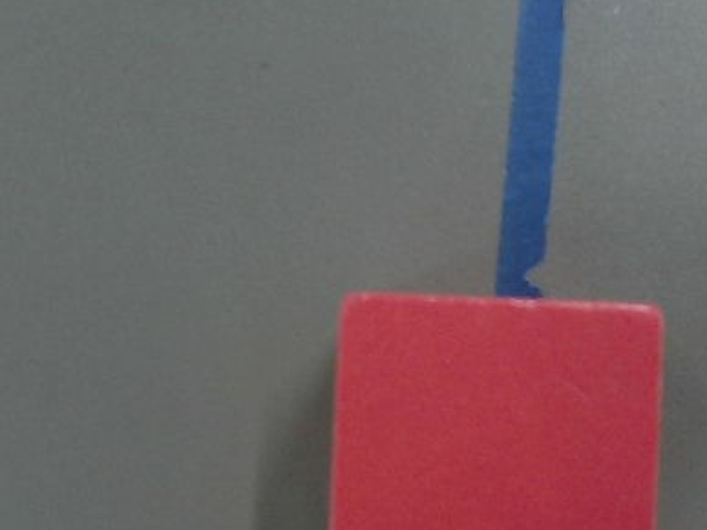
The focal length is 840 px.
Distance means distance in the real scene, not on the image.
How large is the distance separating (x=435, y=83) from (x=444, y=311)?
0.227 ft

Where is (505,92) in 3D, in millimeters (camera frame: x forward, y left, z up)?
(177, -32, 36)

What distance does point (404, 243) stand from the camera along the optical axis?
6.97 inches

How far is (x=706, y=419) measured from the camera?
171mm

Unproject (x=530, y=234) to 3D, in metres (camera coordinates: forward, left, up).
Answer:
(0.175, -0.037, 0.006)

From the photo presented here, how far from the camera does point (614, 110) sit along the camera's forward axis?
17.5 cm

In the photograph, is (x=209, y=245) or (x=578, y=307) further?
(x=209, y=245)

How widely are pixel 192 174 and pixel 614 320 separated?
0.317 feet

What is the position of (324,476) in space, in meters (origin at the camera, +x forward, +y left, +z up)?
(0.176, 0.006, -0.044)

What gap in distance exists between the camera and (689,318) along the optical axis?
172 mm

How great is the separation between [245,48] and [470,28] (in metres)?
0.048

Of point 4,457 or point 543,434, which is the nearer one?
point 543,434

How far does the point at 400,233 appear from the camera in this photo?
17.7 cm

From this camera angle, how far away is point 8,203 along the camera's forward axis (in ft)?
0.603

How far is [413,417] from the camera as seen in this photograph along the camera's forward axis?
0.408 feet

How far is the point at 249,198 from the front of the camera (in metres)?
0.180

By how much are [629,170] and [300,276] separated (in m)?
0.073

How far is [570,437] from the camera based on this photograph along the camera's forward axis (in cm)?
12.2
